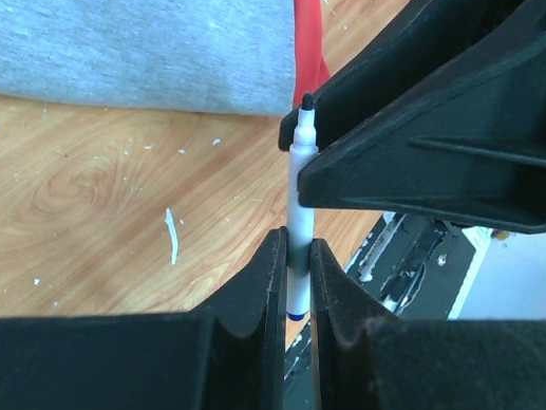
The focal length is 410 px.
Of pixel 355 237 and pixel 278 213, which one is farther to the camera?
pixel 355 237

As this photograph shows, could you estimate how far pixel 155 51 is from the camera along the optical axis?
23.6 cm

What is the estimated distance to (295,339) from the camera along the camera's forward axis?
288 millimetres

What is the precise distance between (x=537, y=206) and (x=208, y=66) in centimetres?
19.7

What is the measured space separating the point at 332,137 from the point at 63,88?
0.504 feet

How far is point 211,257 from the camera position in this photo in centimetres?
26.7

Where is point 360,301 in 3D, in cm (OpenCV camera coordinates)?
(1.9, 2.0, 8.7)

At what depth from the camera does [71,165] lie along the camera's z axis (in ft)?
0.77

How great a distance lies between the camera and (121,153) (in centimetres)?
24.9

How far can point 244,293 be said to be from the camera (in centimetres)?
9.4

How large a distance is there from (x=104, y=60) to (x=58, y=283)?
0.12m

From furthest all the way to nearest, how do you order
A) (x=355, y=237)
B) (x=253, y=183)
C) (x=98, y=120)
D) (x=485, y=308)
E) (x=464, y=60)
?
(x=485, y=308) > (x=355, y=237) > (x=253, y=183) > (x=98, y=120) > (x=464, y=60)

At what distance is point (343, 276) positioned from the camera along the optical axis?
0.339ft

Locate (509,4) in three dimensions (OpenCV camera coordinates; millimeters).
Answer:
(80, -68, 131)

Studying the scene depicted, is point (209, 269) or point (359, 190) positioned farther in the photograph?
point (209, 269)

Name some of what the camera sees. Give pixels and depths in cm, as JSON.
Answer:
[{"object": "pen", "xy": [300, 225], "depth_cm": 13.4}]

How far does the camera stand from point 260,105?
0.28m

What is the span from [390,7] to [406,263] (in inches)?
10.61
